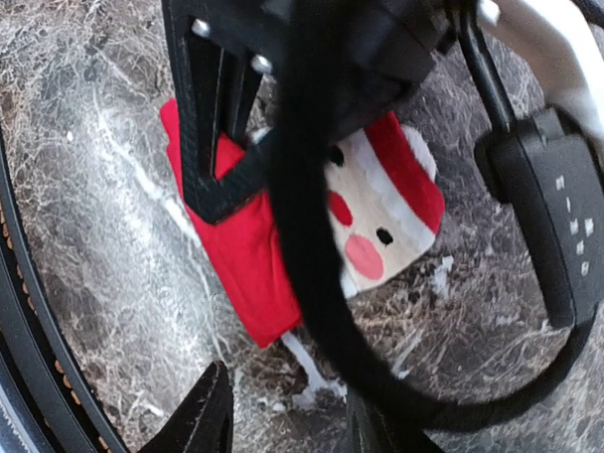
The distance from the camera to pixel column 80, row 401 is 12.5 centimetres.
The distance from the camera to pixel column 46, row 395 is 12.2 centimetres.
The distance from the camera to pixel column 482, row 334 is 14.7 centimetres.
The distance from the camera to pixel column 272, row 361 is 13.6 centimetres.
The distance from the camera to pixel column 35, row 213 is 12.8 centimetres.
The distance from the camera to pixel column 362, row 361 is 14.0 centimetres.
